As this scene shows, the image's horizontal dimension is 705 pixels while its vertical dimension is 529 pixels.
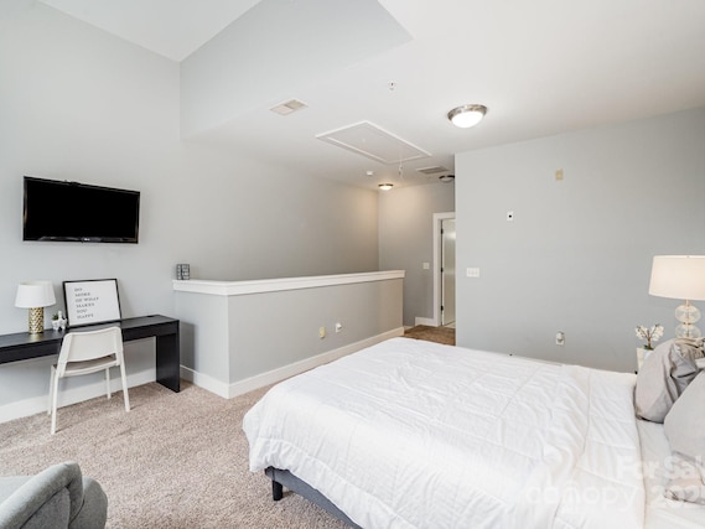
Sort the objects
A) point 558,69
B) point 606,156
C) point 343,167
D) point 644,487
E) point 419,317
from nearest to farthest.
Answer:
point 644,487
point 558,69
point 606,156
point 343,167
point 419,317

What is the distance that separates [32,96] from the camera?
9.14ft

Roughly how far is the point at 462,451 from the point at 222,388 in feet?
8.42

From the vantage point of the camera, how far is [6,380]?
2.68 meters

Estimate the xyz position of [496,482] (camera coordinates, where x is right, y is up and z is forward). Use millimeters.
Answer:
(462, -701, 1095)

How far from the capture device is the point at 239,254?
4329 mm

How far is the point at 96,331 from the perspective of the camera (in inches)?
102

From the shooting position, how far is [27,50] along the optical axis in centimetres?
276

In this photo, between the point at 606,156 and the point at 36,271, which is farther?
the point at 606,156

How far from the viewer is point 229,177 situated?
4.16 m

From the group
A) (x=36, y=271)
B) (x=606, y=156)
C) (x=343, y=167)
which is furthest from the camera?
(x=343, y=167)

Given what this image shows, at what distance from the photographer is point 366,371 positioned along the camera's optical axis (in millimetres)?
2025

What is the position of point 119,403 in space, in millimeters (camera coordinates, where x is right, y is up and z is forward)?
(-2095, -1246, 3016)

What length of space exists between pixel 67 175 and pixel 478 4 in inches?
136

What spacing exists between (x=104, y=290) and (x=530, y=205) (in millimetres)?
4418

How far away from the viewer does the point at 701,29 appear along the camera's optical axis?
196cm

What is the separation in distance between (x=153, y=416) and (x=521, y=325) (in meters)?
3.71

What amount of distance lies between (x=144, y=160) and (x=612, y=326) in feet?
16.3

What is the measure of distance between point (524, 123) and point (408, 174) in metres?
2.11

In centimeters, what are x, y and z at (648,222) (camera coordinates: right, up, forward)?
(275, 39, 318)

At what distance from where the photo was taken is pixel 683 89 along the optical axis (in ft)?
8.70

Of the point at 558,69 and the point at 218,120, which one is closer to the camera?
the point at 558,69

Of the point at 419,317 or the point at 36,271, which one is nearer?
the point at 36,271
